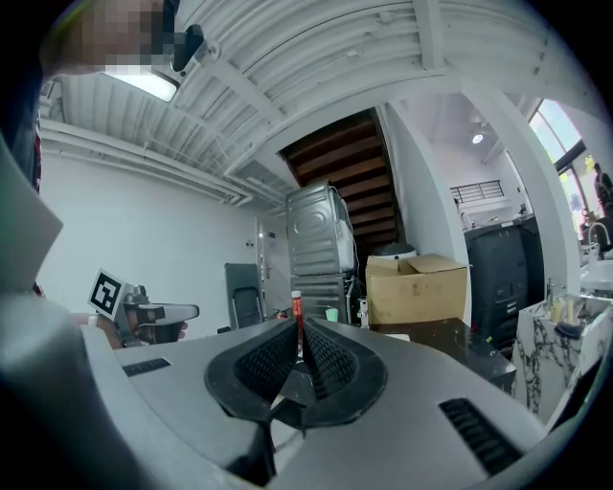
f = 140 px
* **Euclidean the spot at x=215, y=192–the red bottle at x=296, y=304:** 7.3 ft
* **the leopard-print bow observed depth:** no leopard-print bow in view
